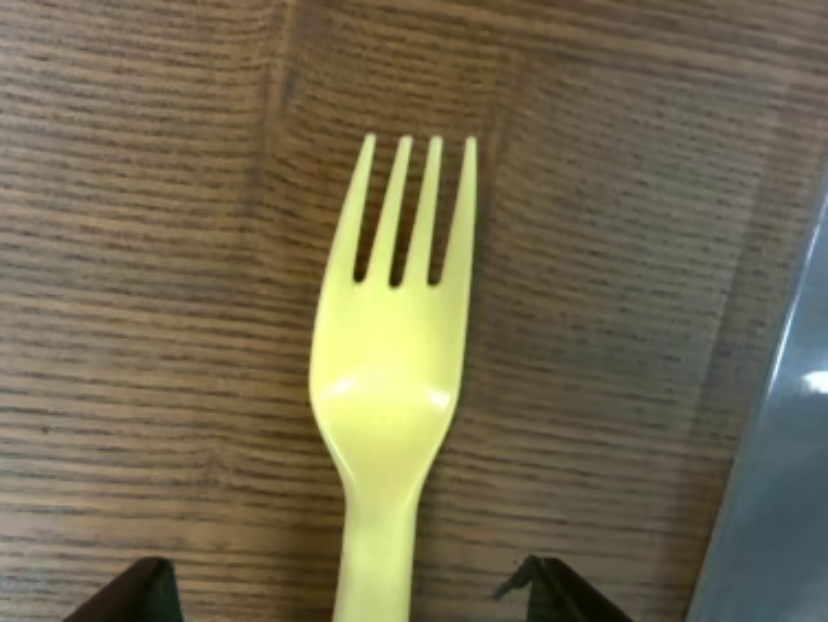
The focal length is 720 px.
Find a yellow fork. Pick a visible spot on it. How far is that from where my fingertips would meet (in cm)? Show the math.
Where the fingertips would meet: at (350, 592), depth ≈ 9.5 cm
Yellow fork: at (387, 335), depth ≈ 11.6 cm
Ahead = object depth - fingertip depth = 11.6 - 9.5 = 2.1 cm
Right of the fingertips ≈ 0.6 cm
Down from the fingertips ≈ -3.5 cm
Total distance = √(ahead² + right² + down²) = √(2.1² + 0.6² + (-3.5)²) = 4.1 cm
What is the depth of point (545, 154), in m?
0.119
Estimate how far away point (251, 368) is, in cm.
12.0
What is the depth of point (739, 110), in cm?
12.3
